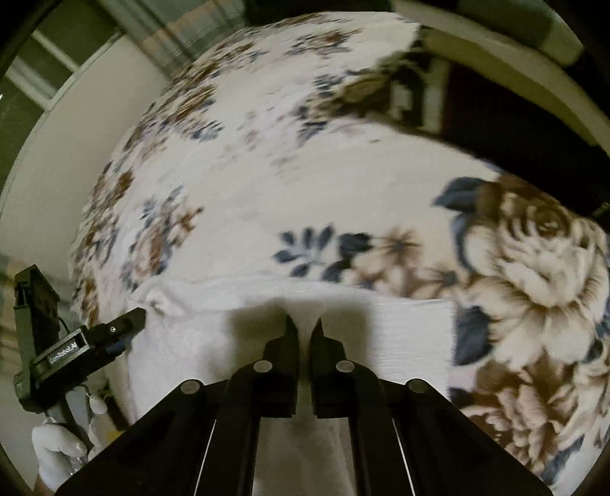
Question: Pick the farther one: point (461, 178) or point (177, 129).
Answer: point (177, 129)

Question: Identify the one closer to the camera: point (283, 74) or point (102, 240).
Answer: point (283, 74)

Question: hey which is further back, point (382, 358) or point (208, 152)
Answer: point (208, 152)

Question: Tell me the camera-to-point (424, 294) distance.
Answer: 18.3 cm

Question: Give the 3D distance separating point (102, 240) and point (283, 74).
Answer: 66.8 cm

